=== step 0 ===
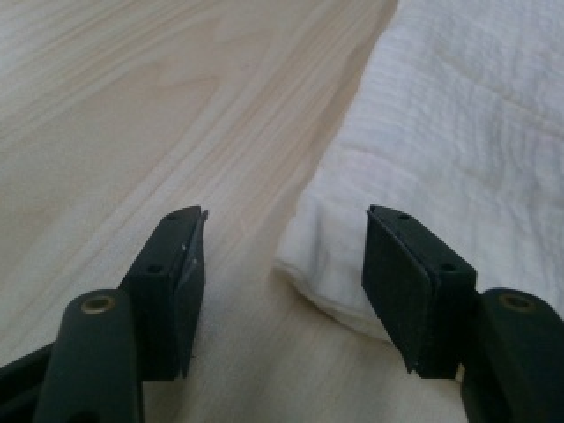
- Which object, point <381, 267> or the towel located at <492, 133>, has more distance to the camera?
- The towel located at <492, 133>.
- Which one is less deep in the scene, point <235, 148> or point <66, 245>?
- Point <66, 245>.
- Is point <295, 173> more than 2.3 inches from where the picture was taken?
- Yes.
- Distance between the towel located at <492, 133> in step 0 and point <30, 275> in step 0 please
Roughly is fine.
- 7 inches.
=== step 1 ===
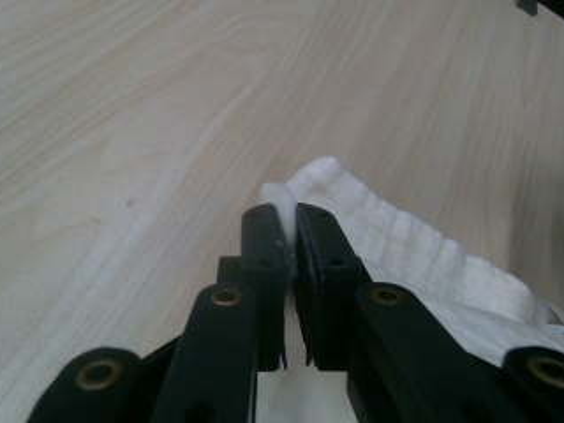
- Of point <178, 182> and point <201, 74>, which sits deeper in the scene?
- Point <201, 74>.
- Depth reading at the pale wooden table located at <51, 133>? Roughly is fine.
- 6 inches.
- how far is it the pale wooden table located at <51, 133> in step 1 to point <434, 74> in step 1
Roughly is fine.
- 9 inches.
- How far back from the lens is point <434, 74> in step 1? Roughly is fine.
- 11 inches.
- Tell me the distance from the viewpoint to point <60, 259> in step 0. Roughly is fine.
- 4 inches.
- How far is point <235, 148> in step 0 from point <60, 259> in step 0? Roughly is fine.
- 3 inches.
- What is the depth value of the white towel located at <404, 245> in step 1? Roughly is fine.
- 7 inches.
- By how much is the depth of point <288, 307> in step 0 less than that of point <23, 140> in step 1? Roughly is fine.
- 1 inch.
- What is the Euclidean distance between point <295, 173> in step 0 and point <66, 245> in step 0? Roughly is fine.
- 3 inches.
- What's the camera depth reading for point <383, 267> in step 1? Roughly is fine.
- 7 inches.
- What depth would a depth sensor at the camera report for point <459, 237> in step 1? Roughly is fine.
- 8 inches.
